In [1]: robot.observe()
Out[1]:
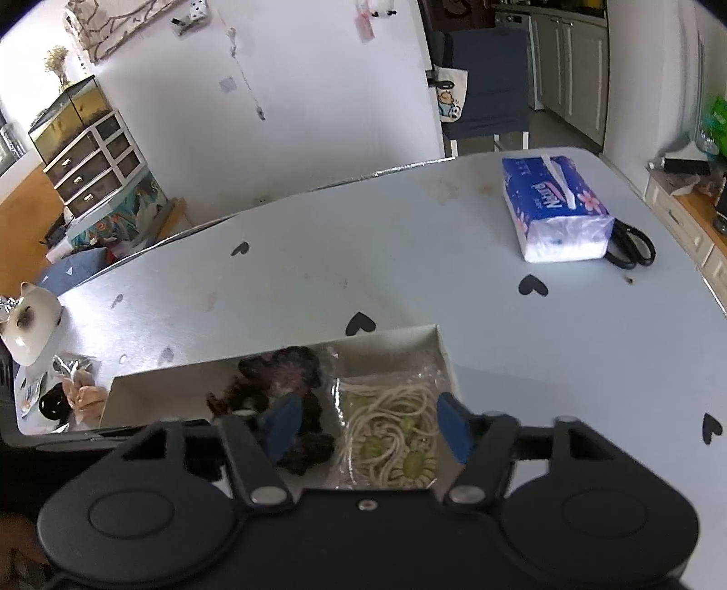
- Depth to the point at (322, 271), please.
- I'd estimate 35.6 centimeters.
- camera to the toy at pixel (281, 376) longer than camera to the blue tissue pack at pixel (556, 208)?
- no
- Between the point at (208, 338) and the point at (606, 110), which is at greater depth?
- Looks like the point at (606, 110).
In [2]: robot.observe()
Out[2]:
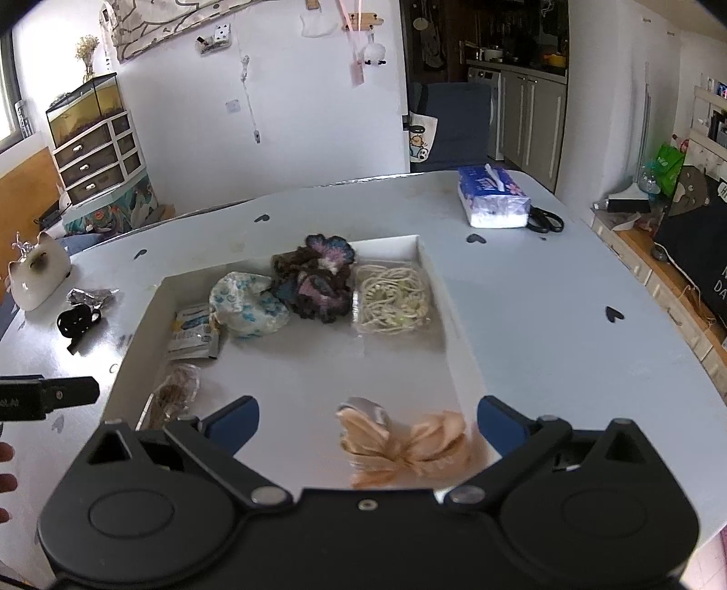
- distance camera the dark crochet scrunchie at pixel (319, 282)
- I'd say 33.4 centimeters.
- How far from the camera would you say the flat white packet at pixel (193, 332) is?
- It's about 34.6 centimeters away.
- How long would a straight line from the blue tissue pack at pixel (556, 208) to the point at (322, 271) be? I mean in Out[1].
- About 24.2 centimeters apart.
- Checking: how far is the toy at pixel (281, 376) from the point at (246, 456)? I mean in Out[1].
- Roughly 15.0 centimeters in a straight line.
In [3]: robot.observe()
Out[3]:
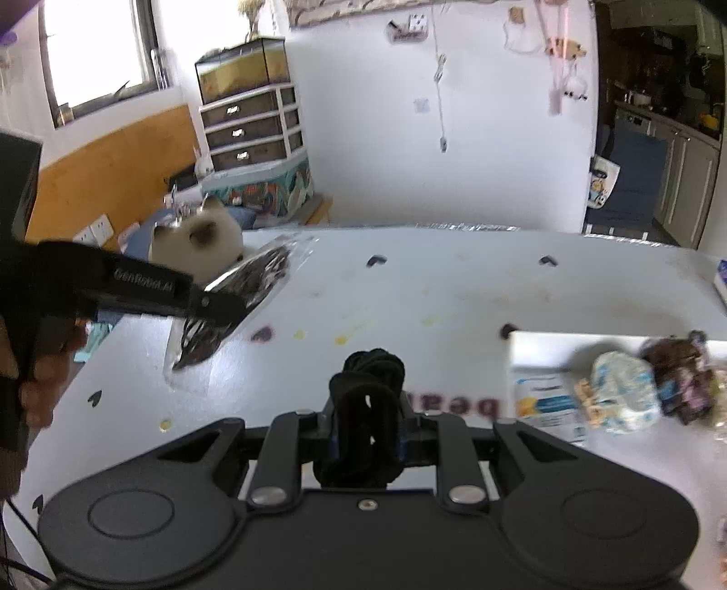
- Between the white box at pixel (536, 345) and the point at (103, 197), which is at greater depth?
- That would be the point at (103, 197).
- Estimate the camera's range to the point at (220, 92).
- The point at (220, 92) sits about 96.5 centimeters away.
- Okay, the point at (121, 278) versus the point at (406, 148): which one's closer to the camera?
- Should be the point at (121, 278).
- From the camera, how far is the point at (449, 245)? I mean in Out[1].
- The depth is 33.5 centimeters.
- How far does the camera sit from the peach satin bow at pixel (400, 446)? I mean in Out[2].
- The camera is 21.9 centimeters from the peach satin bow at pixel (400, 446).
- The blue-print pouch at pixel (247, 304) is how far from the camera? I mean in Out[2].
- It's 32.2 centimeters away.
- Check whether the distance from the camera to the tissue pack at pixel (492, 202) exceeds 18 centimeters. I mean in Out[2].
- yes
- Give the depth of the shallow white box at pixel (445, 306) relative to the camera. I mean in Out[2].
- I'd say 30.3 centimeters.
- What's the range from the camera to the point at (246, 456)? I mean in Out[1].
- I'd say 6.9 centimeters.
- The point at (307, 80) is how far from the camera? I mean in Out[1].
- Looks like 94.4 centimeters.
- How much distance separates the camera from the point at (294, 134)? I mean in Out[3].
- Around 112.8 centimeters.
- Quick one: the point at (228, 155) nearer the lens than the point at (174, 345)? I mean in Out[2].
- no
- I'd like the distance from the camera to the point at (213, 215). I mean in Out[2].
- 59.5 centimeters from the camera.
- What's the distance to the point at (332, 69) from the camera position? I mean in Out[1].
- It's 92.1 centimeters away.
